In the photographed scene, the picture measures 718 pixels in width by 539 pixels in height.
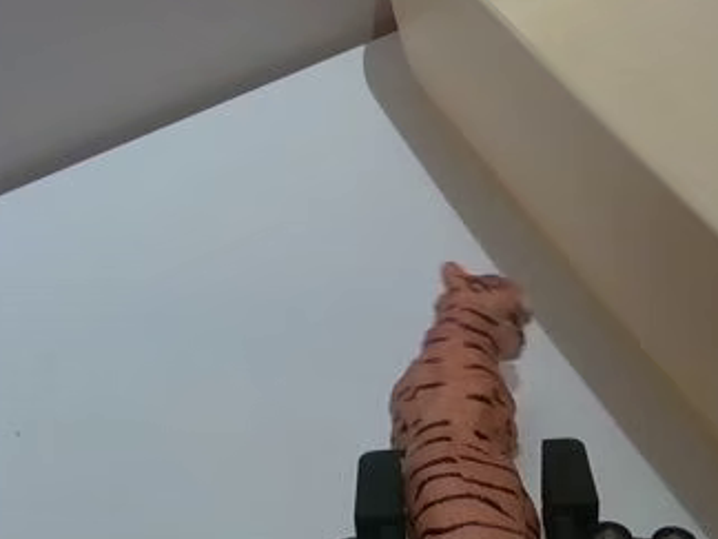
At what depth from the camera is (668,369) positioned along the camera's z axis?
18.9 centimetres

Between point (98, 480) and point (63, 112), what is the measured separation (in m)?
0.12

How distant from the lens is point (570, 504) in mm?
155

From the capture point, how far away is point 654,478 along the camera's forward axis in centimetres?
19.3

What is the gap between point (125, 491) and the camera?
0.696ft

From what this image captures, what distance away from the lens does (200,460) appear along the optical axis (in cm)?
21.4

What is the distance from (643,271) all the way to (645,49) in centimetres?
13.4

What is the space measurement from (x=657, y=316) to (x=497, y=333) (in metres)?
0.03

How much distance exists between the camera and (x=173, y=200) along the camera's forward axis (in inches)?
10.71

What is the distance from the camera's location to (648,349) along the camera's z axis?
0.639 ft

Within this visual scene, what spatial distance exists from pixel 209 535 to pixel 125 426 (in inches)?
1.55

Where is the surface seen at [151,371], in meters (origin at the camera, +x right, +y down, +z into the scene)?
(-0.054, 0.027, 0.233)

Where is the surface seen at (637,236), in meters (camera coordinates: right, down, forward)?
(0.055, -0.007, 0.170)

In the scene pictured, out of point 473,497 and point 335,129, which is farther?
point 335,129

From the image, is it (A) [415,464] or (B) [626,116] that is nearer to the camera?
(A) [415,464]

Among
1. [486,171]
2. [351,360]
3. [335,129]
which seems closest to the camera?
[351,360]

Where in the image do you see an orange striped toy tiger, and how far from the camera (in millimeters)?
(470, 449), 162 millimeters

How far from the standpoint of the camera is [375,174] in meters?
0.27
